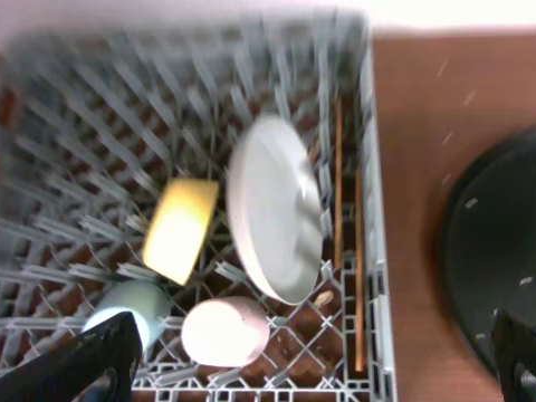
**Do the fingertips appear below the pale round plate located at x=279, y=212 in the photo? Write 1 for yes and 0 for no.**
1

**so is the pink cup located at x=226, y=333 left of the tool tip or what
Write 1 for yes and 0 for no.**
1

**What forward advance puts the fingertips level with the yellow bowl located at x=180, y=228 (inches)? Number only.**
9.8

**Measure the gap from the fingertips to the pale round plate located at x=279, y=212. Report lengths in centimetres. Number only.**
29.4

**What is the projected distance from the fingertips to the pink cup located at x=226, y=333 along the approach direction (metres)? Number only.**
0.174

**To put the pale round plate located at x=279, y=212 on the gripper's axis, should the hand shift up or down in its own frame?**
down

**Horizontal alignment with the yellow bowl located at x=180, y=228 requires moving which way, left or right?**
left

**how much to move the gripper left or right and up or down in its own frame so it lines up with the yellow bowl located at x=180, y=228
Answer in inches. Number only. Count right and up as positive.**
-5.6, -4.5

